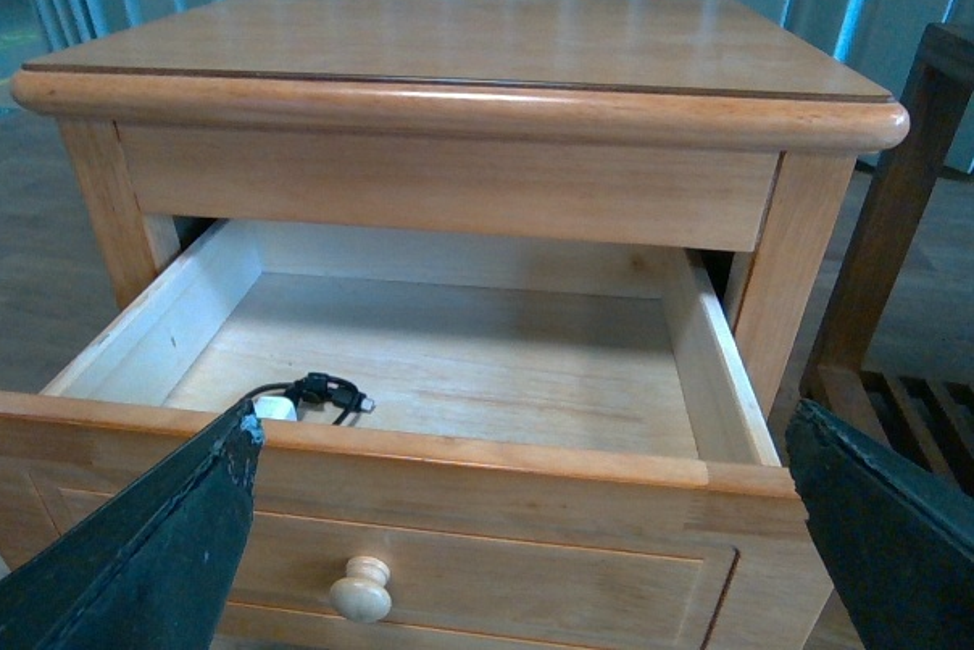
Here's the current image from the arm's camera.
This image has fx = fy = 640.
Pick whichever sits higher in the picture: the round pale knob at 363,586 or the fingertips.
In the picture, the fingertips appear higher than the round pale knob at 363,586.

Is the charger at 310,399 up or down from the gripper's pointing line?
To aim directly at the charger at 310,399, the end effector must shift, in its own frame, down.

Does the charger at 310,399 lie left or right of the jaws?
For the charger at 310,399, it's left.

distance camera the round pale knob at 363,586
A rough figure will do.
It's 10 inches away.

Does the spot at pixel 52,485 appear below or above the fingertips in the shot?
The spot at pixel 52,485 appears below the fingertips in the shot.

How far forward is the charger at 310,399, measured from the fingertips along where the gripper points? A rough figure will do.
Approx. 9 inches.

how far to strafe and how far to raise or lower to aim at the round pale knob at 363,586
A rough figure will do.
Jog 2 inches to the left and 7 inches down.

